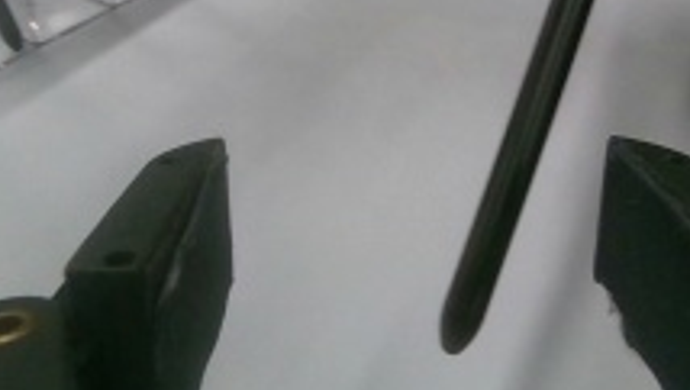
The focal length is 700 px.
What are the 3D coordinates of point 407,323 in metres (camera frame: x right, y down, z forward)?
(0.018, 0.037, 0.206)

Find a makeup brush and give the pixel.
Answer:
[543, 62]

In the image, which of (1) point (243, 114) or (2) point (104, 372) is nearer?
(2) point (104, 372)

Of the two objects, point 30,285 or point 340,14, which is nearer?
point 30,285

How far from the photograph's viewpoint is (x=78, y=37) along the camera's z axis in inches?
11.09

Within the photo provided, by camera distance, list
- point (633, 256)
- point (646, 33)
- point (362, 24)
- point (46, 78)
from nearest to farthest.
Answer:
point (633, 256) < point (46, 78) < point (362, 24) < point (646, 33)

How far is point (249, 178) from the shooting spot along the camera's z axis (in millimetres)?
239

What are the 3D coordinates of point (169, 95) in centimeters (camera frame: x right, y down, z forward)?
(-6.7, -3.8, 26.4)

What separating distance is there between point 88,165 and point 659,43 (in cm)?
28.2

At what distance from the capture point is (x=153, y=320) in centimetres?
6.8

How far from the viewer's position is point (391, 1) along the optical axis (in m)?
0.34

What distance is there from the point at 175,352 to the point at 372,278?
5.62 inches

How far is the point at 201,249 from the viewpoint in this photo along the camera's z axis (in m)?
0.08

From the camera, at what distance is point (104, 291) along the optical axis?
6.7cm

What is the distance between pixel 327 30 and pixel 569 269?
15.2 cm

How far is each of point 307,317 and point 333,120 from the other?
0.298 ft

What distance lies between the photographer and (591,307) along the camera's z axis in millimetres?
220

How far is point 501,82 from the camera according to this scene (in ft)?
1.00
